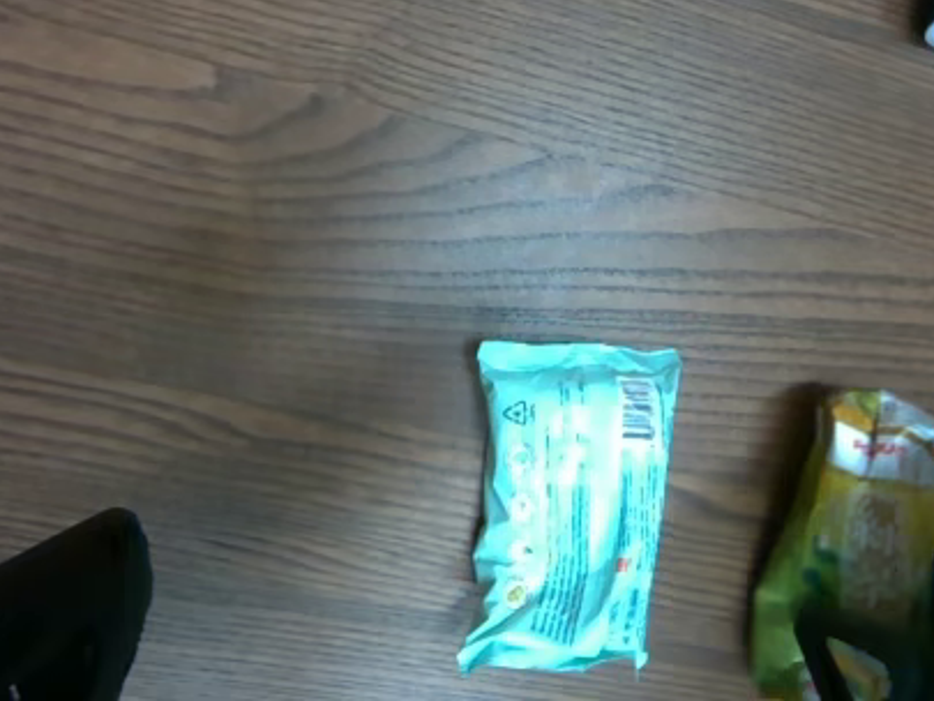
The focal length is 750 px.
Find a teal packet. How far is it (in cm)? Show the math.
Pixel: (580, 397)
Edge pixels: (485, 505), (660, 516)
Size in the image = sqrt((660 - 485)**2 + (516 - 505)**2) = 175 px
Actual size ~ 6.8 cm
Depth = focal length * actual size / size in the image = 750 * 6.8 / 175 = 29.1 cm
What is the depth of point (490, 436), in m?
0.306
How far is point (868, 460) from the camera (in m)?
0.295
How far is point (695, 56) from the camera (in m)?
0.317
